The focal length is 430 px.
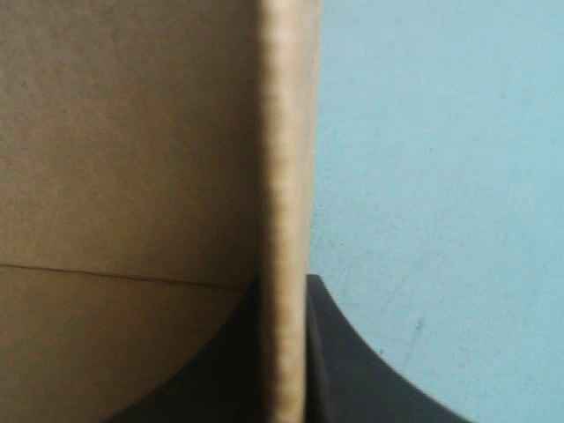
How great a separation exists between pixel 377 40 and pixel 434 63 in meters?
0.056

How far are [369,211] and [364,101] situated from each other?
0.097 m

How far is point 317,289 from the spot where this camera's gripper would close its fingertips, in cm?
1.8

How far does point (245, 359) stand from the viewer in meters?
0.078

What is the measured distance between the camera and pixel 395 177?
37.1 centimetres

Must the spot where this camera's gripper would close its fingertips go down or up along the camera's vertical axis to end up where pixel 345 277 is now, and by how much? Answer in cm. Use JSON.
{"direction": "down", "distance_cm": 3.7}

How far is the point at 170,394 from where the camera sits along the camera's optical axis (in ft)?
0.220

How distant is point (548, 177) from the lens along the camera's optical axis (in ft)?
1.284

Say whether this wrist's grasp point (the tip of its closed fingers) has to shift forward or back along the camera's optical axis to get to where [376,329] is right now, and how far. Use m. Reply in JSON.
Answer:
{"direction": "forward", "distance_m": 0.223}

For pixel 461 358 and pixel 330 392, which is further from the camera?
pixel 461 358

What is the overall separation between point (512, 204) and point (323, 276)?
0.180m

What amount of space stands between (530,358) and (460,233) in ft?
0.373

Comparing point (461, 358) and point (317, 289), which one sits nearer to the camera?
point (317, 289)

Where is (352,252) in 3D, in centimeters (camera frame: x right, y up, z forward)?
(5.8, -5.0, 35.4)

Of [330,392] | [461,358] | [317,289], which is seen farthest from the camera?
[461,358]

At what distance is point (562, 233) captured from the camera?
1.258 feet

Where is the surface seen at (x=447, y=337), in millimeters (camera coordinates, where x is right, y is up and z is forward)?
(134, -118, 352)

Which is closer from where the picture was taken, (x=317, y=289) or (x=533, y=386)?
(x=317, y=289)

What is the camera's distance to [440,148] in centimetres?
38.2

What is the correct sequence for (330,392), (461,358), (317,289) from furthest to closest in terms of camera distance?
(461,358) → (317,289) → (330,392)

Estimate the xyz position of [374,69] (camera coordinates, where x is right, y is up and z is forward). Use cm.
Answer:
(8.3, 10.7, 38.7)

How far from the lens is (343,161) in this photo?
36.7cm

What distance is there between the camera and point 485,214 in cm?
37.7

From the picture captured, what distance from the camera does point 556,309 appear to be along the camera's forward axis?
370 mm

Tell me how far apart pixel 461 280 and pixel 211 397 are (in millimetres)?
341

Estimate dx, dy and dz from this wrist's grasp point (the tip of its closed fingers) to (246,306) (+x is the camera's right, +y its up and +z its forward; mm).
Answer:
(-9, 6, -25)
